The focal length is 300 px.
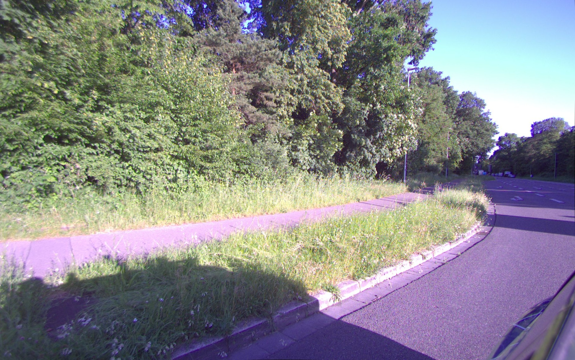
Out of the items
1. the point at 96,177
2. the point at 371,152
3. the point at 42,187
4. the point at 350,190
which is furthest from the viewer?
the point at 371,152

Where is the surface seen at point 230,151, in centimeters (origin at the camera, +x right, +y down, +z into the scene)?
(-184, -83, 1033)

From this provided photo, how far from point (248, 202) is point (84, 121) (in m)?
4.76

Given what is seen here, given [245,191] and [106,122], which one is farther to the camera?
[245,191]

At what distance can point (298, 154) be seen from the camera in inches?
566

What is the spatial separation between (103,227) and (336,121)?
14466 mm

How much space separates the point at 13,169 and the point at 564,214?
1740 centimetres

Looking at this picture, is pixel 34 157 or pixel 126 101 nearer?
pixel 34 157

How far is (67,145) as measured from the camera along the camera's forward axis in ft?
23.4

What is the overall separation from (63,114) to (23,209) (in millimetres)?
2183

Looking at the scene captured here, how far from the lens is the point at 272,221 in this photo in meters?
7.78

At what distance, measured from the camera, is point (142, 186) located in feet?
25.0

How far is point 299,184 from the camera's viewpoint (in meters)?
11.7

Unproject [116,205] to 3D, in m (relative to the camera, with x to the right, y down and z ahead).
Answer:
(-3.90, 0.65, 6.93)

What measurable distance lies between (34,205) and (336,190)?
1014cm

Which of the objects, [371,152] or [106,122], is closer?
[106,122]

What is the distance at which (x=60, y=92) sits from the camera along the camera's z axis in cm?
739

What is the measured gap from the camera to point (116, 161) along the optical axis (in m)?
9.13

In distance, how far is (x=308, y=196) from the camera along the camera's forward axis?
1159 centimetres

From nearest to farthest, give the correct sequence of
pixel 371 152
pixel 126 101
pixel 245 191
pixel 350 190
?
pixel 126 101 < pixel 245 191 < pixel 350 190 < pixel 371 152

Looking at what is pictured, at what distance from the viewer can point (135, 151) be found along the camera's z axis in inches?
304

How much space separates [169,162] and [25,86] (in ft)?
11.8

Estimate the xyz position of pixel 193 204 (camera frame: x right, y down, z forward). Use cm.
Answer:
(-256, 75, 842)
